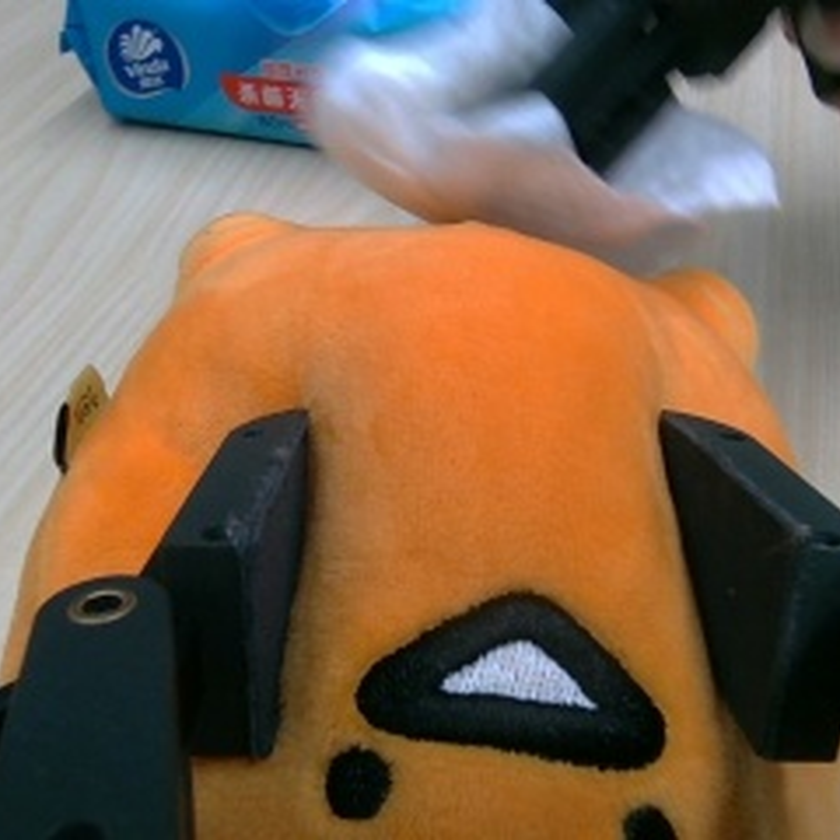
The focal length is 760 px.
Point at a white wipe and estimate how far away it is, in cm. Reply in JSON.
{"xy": [428, 120], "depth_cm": 12.2}
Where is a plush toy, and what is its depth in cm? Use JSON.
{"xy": [481, 362], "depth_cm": 9.1}
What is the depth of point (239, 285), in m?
0.111
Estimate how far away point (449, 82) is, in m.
0.121
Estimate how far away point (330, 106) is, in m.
0.125
